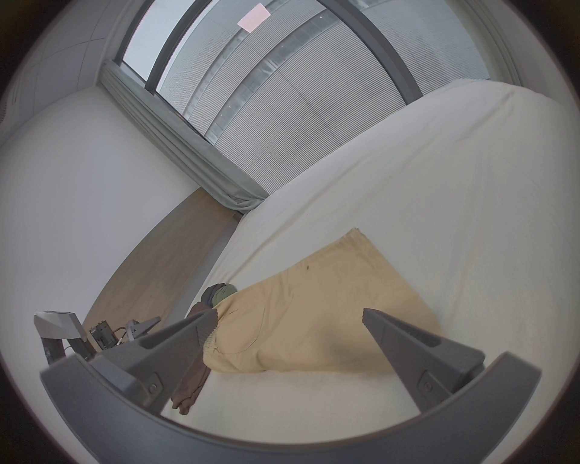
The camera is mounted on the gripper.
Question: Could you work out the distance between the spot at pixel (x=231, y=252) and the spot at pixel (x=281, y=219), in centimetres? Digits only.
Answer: 40.0

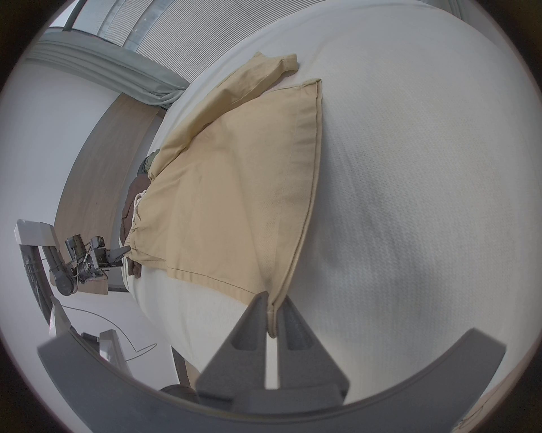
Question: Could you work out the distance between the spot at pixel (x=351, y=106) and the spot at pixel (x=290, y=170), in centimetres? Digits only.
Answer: 8.6

